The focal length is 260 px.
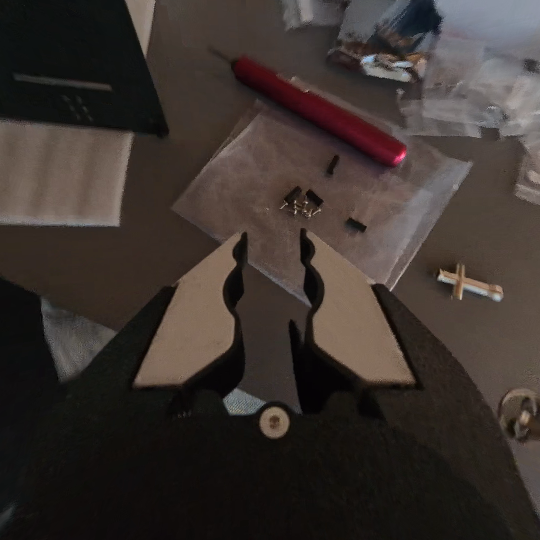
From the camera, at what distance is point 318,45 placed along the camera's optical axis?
234 mm

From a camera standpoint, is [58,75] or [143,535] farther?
[58,75]

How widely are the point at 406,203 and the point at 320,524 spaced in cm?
21.6

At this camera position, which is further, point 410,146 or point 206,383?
point 410,146

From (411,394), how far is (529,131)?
283 millimetres

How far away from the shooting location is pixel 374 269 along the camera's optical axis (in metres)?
0.197

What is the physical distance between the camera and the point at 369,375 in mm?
64

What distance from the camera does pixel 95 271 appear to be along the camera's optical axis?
0.672ft

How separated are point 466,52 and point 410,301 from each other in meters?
0.229

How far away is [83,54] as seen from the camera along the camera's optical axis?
167 millimetres

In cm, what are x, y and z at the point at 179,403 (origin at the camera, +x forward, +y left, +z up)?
(6.4, 2.1, -3.2)

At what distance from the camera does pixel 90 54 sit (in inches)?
6.55

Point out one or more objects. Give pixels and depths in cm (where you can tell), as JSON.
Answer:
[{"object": "metal cross wrench", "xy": [467, 284], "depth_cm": 18.6}, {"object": "red screwdriver", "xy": [319, 112], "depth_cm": 20.4}, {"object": "black slotted plate", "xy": [54, 52], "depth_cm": 16.7}, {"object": "clear plastic bag", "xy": [352, 250]}]

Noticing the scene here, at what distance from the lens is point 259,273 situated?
20.1cm

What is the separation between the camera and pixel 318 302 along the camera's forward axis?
0.088m

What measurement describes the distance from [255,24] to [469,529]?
13.68 inches

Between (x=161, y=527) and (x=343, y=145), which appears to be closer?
(x=161, y=527)

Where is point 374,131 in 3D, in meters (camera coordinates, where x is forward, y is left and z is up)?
(0.199, -0.085, 0.112)
